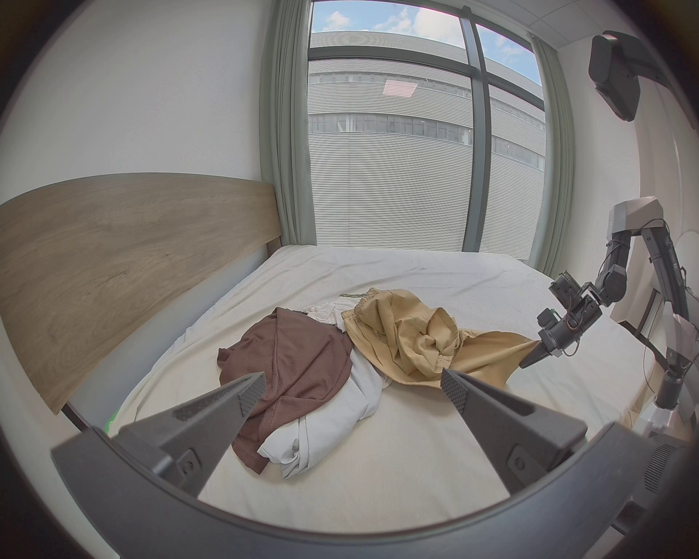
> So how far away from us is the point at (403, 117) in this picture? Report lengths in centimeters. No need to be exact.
116
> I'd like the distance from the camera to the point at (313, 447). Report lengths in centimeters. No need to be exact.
21
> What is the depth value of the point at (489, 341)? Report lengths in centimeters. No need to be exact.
37
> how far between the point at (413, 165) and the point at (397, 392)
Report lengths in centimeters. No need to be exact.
155
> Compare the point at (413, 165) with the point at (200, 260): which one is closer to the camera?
point at (200, 260)
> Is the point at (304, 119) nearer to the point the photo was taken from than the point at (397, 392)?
Nope.
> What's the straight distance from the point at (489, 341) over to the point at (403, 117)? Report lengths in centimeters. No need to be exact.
163
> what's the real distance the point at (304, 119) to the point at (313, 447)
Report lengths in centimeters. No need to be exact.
158
